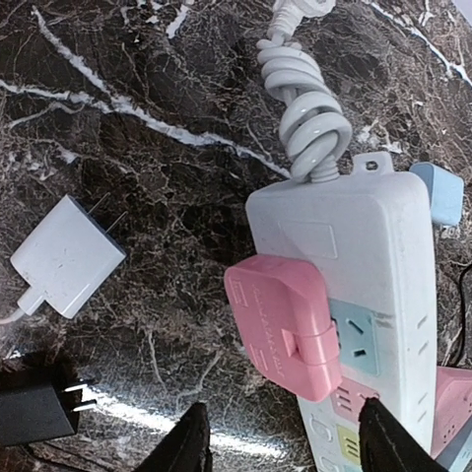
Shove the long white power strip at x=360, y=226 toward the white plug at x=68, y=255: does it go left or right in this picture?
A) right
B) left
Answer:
B
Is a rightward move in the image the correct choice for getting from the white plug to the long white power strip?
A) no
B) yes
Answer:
B
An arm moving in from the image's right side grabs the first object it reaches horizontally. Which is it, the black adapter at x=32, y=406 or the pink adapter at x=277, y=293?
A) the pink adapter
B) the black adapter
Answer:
A
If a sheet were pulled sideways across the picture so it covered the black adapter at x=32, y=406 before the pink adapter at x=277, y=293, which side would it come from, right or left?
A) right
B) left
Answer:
B
